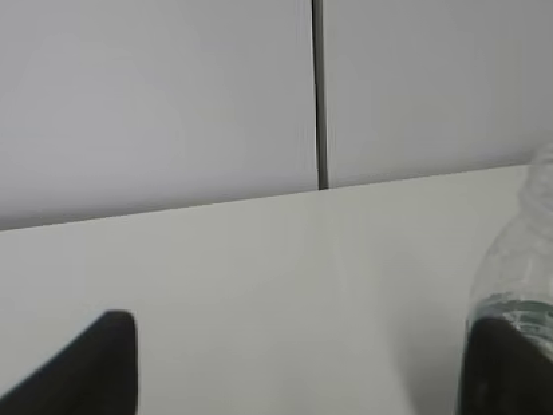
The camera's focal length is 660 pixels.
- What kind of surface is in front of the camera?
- A plain white tabletop
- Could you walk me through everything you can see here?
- A clear plastic bottle with some liquid in it stands at the right edge, partly cut off by the frame. The rest is mostly a bare white surface with pale panels behind it, separated by a dark vertical gap. Two dark, blurry gripper fingers poke in at the bottom corners.
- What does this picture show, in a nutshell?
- It shows a nearly empty white surface in front of pale panels, with a transparent bottle at the right and dark gripper tips at the bottom.
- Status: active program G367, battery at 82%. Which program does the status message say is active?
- The active program is G367.
- How far apart, point to point, are the point at (435, 351) and the bottle at (552, 304)?
- 14.6 cm
